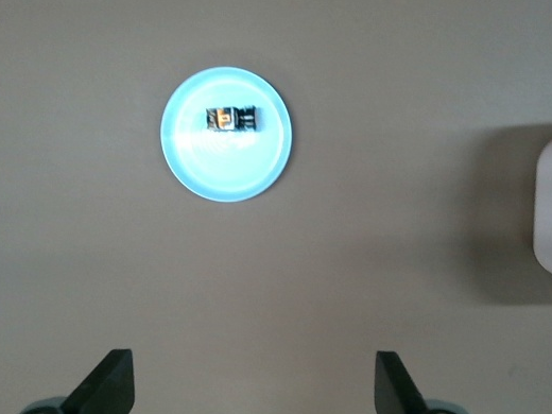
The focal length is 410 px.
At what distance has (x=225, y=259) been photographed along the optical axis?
62.1 cm

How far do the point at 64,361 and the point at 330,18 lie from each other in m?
0.670

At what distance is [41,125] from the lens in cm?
62.0

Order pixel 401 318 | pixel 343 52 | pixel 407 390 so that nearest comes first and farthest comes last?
pixel 407 390 → pixel 343 52 → pixel 401 318

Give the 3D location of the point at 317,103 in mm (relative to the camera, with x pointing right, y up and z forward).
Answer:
(59, 145, 582)

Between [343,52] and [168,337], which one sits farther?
[168,337]

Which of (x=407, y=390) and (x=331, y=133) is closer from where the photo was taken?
(x=407, y=390)

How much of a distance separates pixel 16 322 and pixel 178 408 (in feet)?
0.983

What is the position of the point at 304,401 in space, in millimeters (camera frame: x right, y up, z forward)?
(44, -308, 639)

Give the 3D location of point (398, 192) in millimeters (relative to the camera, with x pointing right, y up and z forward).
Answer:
(175, 20, 587)

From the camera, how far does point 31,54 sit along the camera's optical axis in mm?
608

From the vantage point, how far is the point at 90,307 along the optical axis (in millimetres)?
649

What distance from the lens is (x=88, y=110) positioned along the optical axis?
2.005ft

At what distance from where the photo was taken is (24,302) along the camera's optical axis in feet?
2.159

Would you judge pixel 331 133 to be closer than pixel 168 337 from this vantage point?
Yes

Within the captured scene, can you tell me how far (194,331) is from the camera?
0.640 m

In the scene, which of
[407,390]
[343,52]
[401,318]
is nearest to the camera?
[407,390]

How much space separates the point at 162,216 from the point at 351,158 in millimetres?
292

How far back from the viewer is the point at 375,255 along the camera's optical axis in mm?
601

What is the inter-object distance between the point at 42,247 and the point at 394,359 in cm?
64.7

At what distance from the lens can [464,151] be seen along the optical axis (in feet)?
1.878

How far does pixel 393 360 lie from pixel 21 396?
2.504 ft

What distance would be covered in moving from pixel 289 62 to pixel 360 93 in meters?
0.109
